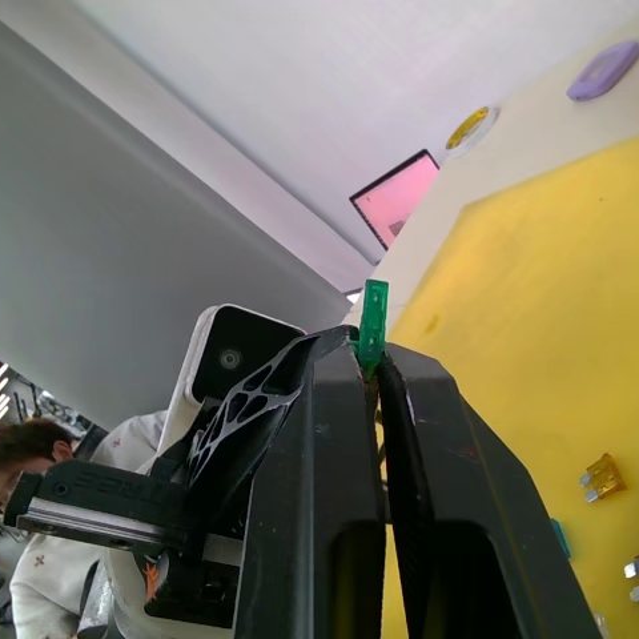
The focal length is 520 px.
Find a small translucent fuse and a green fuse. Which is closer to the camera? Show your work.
Small translucent fuse: at (603, 479), depth ≈ 22.3 cm
Green fuse: at (376, 296), depth ≈ 9.6 cm
Compare the depths: 9.6 < 22.3
Closer to the camera: green fuse
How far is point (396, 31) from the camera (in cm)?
79.4
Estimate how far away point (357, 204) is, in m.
1.012
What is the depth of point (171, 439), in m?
0.176
